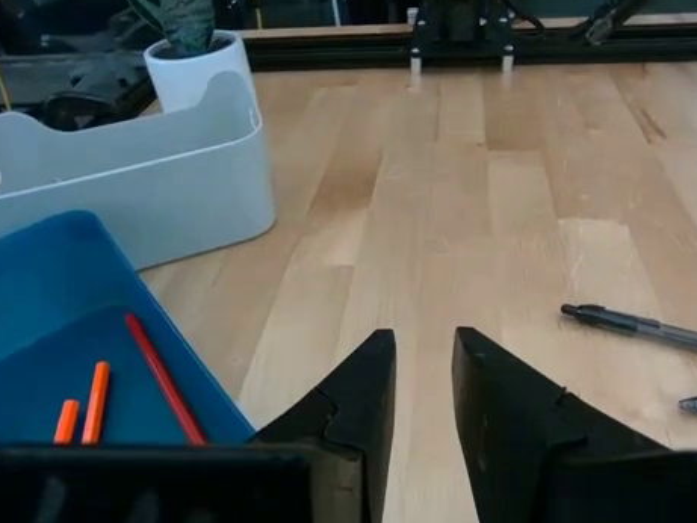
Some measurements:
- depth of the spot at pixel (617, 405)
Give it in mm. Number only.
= 234
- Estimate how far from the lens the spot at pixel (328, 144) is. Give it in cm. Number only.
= 47.0
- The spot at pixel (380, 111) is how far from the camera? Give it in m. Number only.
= 0.513
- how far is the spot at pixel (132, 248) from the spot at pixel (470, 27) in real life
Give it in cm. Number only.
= 44.9
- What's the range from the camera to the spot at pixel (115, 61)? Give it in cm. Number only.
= 290.9
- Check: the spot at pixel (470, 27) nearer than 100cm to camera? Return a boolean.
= True
